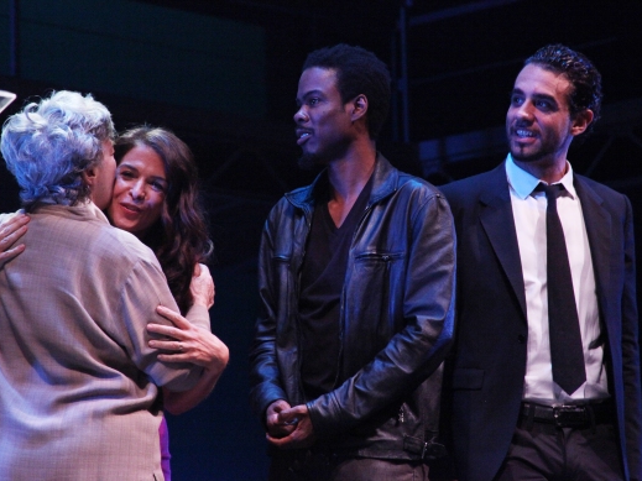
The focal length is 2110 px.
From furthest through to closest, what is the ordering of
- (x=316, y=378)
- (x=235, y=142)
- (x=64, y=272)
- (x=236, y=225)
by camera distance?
(x=236, y=225) → (x=235, y=142) → (x=316, y=378) → (x=64, y=272)

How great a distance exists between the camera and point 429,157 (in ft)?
44.2

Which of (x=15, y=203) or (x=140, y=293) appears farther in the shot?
(x=15, y=203)

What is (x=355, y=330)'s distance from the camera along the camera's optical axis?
5707mm

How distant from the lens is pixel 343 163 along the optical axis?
6.29 metres

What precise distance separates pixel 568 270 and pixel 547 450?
1.84 feet

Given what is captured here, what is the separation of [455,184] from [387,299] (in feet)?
2.60

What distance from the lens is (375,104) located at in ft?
21.3

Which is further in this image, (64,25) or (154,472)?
(64,25)

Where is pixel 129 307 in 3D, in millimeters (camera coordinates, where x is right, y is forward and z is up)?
(-419, 4607, -146)

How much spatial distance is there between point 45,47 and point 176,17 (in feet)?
4.81

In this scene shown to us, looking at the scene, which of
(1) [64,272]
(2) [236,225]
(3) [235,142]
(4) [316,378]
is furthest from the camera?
(2) [236,225]

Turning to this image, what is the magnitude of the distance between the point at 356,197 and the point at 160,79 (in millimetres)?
7552

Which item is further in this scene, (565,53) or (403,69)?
(403,69)

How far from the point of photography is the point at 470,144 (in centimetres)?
1329

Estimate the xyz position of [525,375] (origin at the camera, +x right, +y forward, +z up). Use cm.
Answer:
(56, 578, -37)

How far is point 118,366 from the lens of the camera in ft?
15.2

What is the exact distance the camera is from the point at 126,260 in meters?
4.63

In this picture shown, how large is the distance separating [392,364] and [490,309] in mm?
530

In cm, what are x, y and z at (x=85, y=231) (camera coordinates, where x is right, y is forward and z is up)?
(-52, 465, 2)

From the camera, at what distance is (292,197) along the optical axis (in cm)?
638

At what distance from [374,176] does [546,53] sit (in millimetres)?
840

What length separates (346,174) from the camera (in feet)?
20.6
